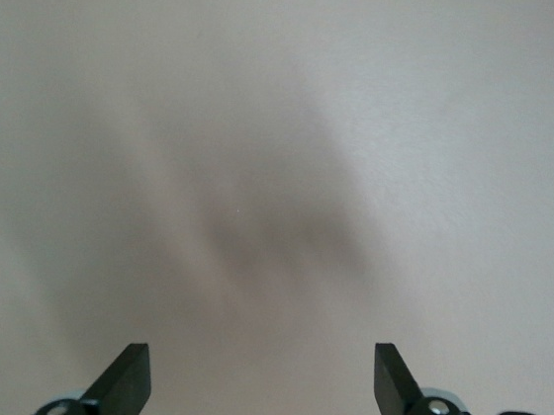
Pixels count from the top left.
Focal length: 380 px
Give me the depth of point [245, 60]. Answer in a sentence. -> Point [245, 60] lies at roughly 26.8 centimeters from the camera.
I'm trying to tell which is farther from the camera, point [498, 95] or point [137, 284]. Answer in a sentence. -> Looking at point [498, 95] and point [137, 284], the one further back is point [137, 284].
How far do you reckon point [370, 69] is from point [444, 293]? Answer in a sentence. -> As the crow flies, point [370, 69] to point [444, 293] is 17.0 centimeters.
How far does point [444, 293] lie from the point of view of this shot? Answer in a sentence. -> The scene depth at point [444, 293] is 27.7 centimeters.
From the camera, how far is point [312, 117]? Answer in a sentence. -> The distance from the camera to point [312, 117] is 27.0 centimeters.
